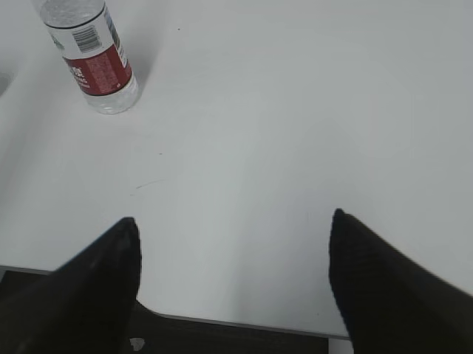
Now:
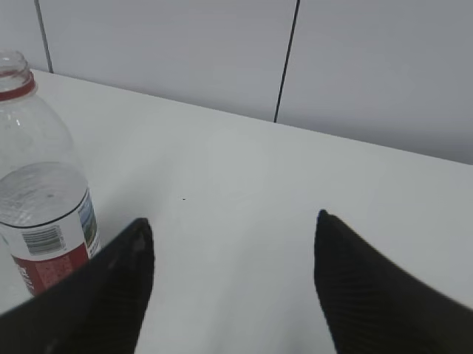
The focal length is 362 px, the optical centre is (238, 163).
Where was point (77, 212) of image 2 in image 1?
[103, 15]
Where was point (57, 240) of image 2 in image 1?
[95, 38]
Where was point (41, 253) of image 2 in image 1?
[88, 50]
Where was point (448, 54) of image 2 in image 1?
out of view
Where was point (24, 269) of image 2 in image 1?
[79, 69]
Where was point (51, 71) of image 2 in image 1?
out of view
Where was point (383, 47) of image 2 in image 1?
out of view
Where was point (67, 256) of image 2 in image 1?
[105, 54]
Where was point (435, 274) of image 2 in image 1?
[385, 42]
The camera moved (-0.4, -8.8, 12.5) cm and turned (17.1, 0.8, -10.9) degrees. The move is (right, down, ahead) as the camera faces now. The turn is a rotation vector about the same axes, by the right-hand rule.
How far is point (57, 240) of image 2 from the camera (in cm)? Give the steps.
Match in image 1: (95, 38)
Lens distortion: small
With the camera's turn undone = (95, 38) rotated by (-17.1, -0.8, 10.9) degrees = (113, 126)
Parallax in y = 126 - 240 = -114 px
Pixels from centre = 126 - 163 = -37 px
Depth = (focal length * move down - pixels from centre * move ahead) / parallax = (362 * (-8.8) - (-37) * 12.5) / (-114) = (-3185.6 - (-462.5)) / (-114) = -2723.1 / (-114) = 23.9 cm
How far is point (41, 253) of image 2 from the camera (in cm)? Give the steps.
Match in image 1: (88, 50)
Lens distortion: small
With the camera's turn undone = (88, 50) rotated by (-17.1, -0.8, 10.9) degrees = (104, 136)
Parallax in y = 136 - 253 = -117 px
Pixels from centre = 136 - 163 = -27 px
Depth = (focal length * move down - pixels from centre * move ahead) / parallax = (362 * (-8.8) - (-27) * 12.5) / (-117) = (-3185.6 - (-337.5)) / (-117) = -2848.1 / (-117) = 24.3 cm
